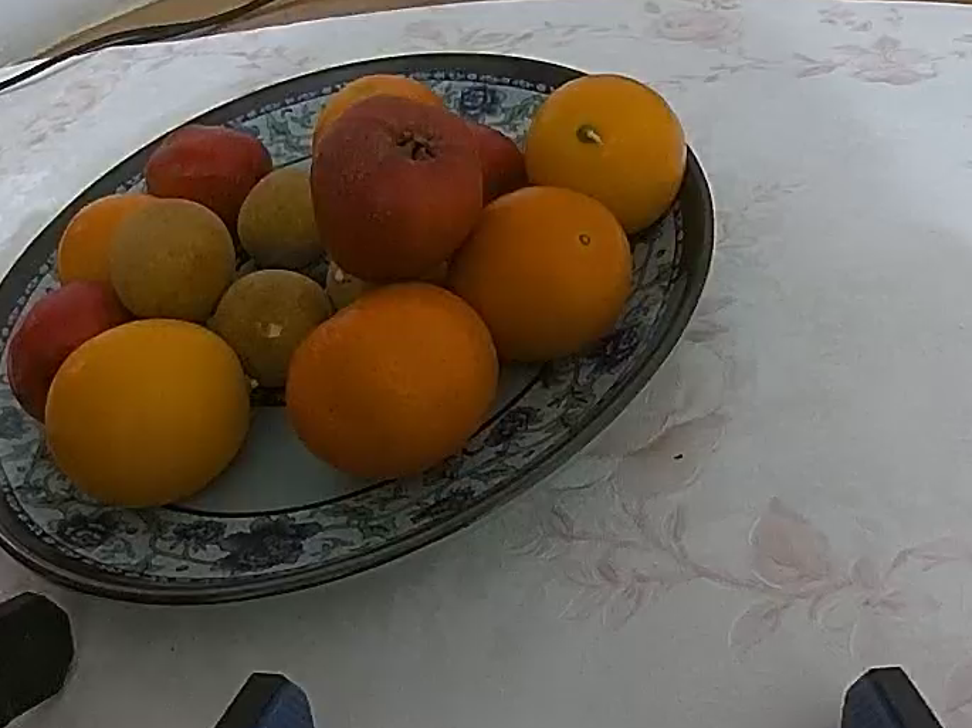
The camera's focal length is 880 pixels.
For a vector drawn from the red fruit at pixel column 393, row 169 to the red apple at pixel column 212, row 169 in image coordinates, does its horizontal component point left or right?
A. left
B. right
A
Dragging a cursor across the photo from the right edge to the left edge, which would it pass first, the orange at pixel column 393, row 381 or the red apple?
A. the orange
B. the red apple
A
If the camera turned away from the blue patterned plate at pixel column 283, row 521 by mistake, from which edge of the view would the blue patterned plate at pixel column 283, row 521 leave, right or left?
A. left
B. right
A
